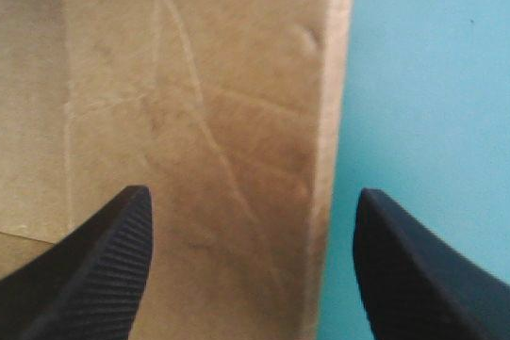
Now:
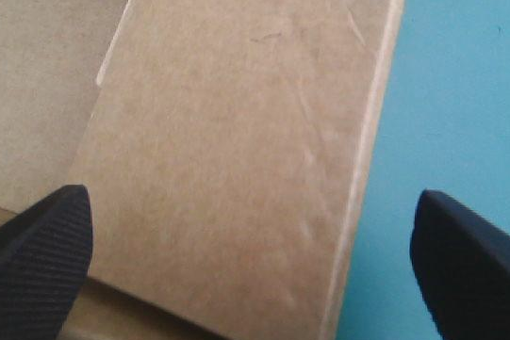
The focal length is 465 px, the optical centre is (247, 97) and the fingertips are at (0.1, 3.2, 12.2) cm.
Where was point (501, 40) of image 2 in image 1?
[475, 31]
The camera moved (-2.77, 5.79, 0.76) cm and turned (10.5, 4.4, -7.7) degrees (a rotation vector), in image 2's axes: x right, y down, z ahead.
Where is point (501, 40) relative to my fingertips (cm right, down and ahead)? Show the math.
Same point in image 1: (475, 31)
Lens distortion: small
Corrected for the turn = (475, 31) rotated by (-10.5, -4.4, 7.7) degrees = (432, 145)
Disparity in y = 145 - 40 = 105 px
Pixels from centre = 145 - 97 = 48 px
Depth = (focal length · move down - pixels from centre · move ahead) / disparity = (465 · 5.79 - 48 · 0.76) / 105 = (2692.35 - 36.48) / 105 = 2655.87 / 105 = 25.3 cm
Right of the camera ≈ 13.7 cm
Down from the camera ≈ -3.1 cm
From the fingertips = (right, down, depth) - fingertips = (13.7, -3.1, 25.3) - (0.1, 3.2, 12.2) = (13.6, -6.3, 13.1) cm
Between the fingers? no
